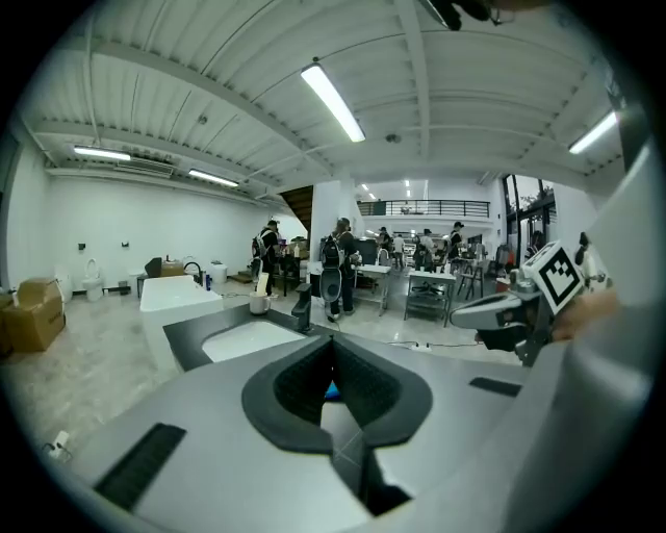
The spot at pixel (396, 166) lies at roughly 99.0 inches from the camera.
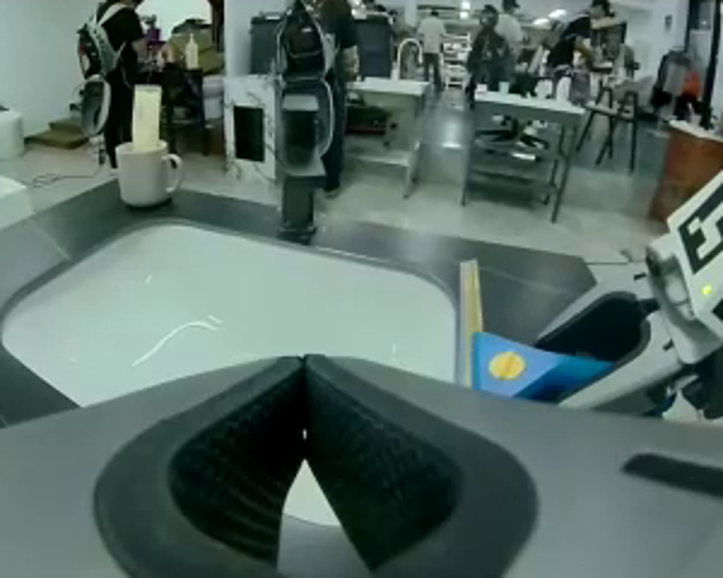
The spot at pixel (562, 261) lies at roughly 18.4 inches from the camera.
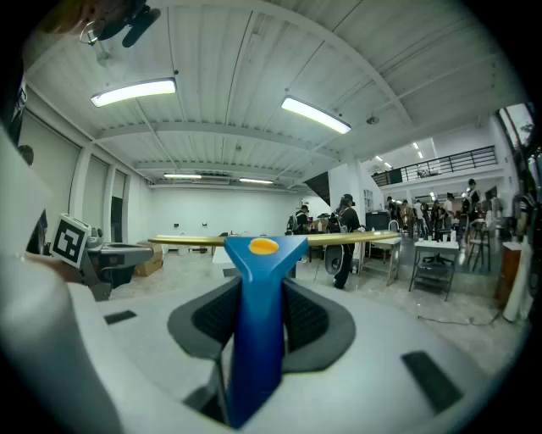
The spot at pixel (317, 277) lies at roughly 93.0 inches from the camera.
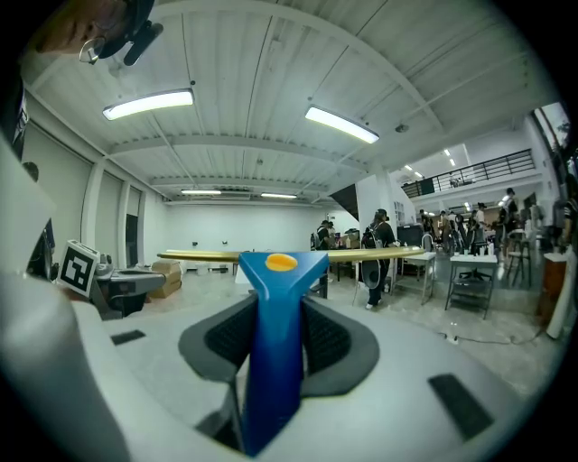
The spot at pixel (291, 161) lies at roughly 113.5 inches from the camera.
